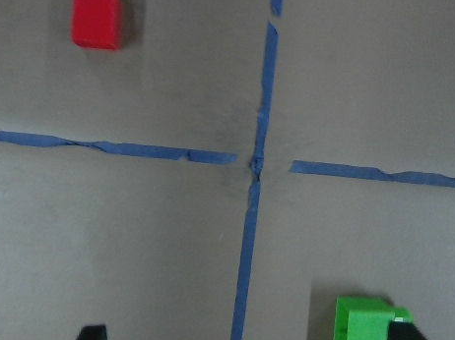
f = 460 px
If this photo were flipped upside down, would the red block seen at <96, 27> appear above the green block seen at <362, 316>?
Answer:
no
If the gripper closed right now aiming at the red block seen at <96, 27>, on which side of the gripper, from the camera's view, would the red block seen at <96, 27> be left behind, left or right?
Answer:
left
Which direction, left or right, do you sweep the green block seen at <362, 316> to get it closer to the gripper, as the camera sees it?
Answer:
left
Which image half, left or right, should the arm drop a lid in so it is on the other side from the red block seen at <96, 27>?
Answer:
right
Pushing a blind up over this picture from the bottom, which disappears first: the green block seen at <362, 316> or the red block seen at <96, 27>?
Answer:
the green block
